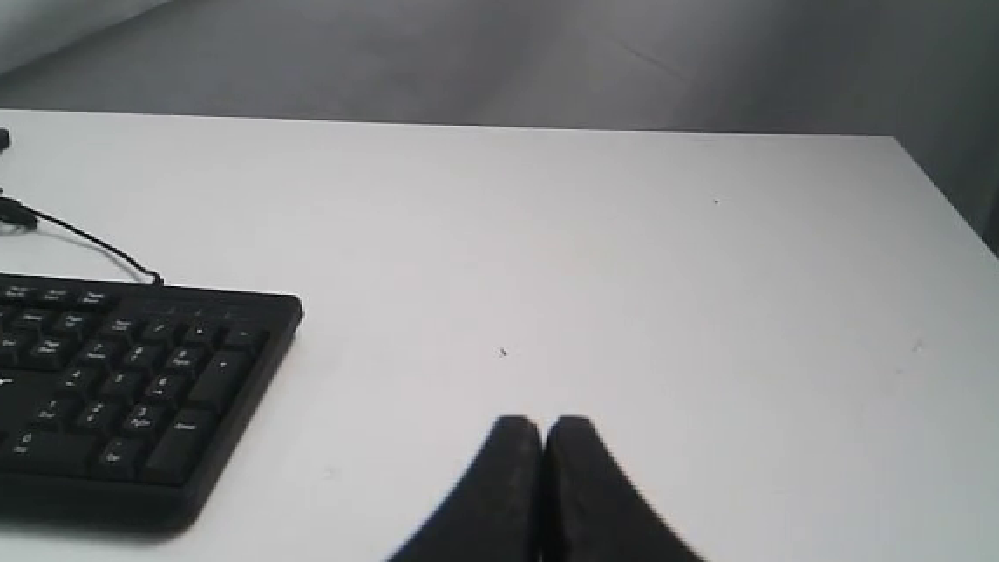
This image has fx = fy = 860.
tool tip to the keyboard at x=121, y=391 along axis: 8.8 inches.
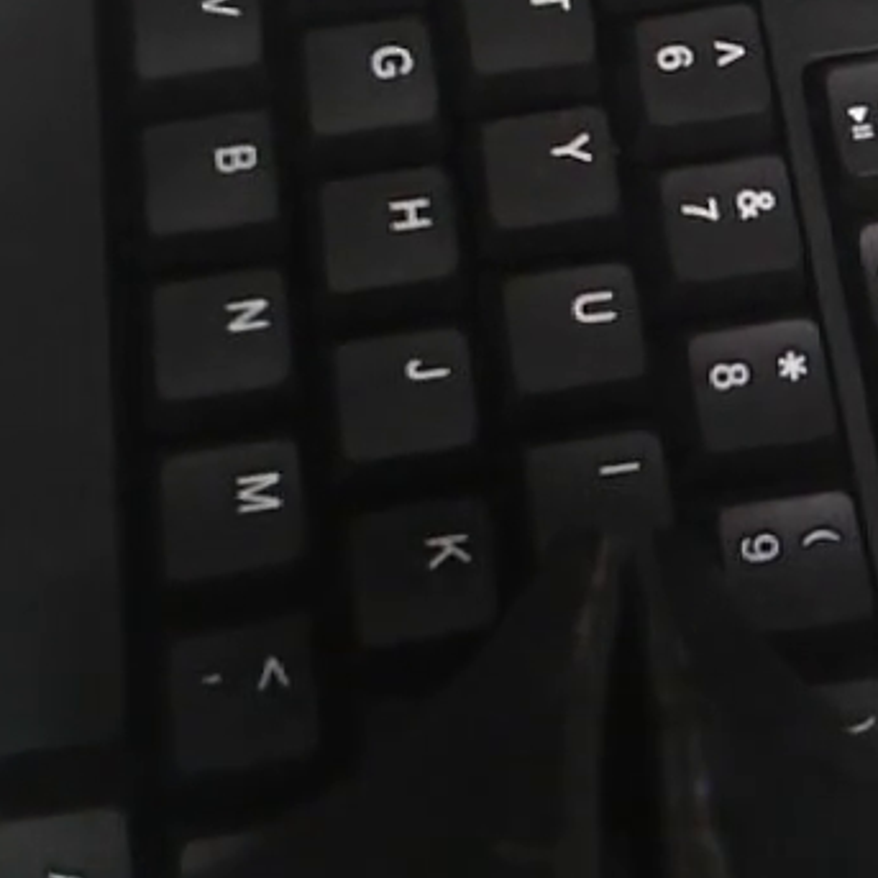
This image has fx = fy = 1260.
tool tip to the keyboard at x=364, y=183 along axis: 1.5 inches.
